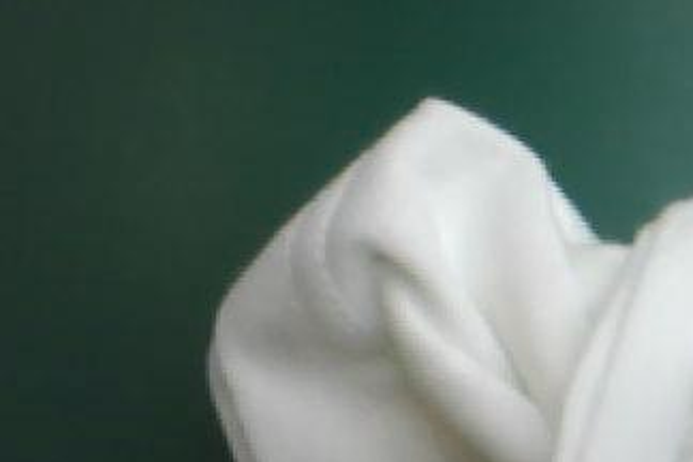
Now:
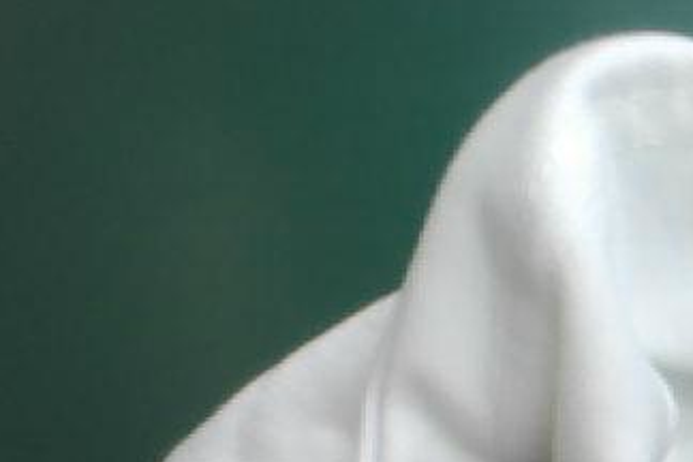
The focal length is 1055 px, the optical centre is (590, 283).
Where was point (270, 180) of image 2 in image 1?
out of view
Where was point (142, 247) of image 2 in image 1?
out of view
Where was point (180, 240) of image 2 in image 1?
out of view
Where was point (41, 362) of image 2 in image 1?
out of view
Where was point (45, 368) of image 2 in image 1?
out of view
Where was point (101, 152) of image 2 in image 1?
out of view
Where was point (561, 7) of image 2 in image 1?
out of view
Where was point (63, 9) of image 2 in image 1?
out of view
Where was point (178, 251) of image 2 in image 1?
out of view
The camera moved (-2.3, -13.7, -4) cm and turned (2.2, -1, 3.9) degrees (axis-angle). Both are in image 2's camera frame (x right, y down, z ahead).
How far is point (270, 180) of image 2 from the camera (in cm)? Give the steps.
In image 1: out of view, so can't triangulate
Depth ≈ 28.2 cm
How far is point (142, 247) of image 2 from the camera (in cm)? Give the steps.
In image 1: out of view, so can't triangulate
Depth ≈ 27.6 cm
